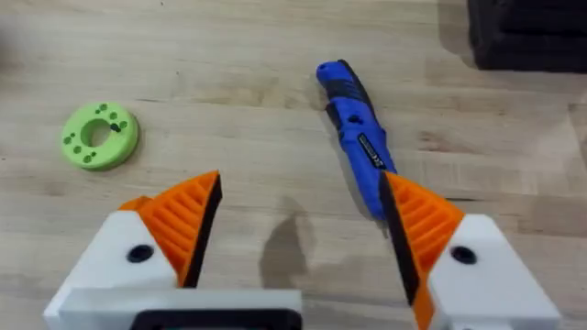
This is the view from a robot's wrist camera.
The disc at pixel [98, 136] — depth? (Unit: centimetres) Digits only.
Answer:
43.0
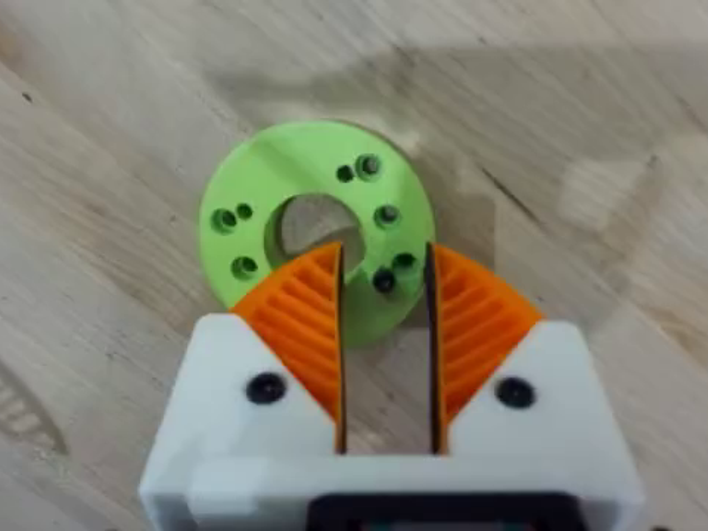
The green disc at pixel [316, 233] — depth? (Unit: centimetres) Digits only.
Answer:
22.3
